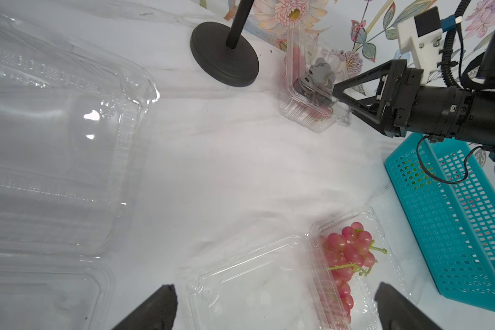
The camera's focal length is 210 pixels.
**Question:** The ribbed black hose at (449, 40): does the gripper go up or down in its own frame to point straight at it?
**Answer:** Go up.

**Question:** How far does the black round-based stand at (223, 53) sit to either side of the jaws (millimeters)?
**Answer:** Something like 82 mm left.

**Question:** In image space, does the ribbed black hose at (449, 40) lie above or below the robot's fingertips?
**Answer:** In the frame, the ribbed black hose at (449, 40) is above the robot's fingertips.

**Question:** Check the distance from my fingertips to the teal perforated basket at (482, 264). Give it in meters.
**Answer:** 0.399 m, roughly.

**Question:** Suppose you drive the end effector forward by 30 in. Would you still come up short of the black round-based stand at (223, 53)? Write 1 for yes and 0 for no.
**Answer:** 0

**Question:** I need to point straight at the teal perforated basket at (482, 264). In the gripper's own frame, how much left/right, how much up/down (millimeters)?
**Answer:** Go 320 mm right and 169 mm down.

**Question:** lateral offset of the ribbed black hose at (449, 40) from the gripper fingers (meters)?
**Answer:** 0.205 m right, more or less.

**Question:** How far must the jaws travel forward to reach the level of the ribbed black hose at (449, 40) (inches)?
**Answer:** Around 8.9 in forward.

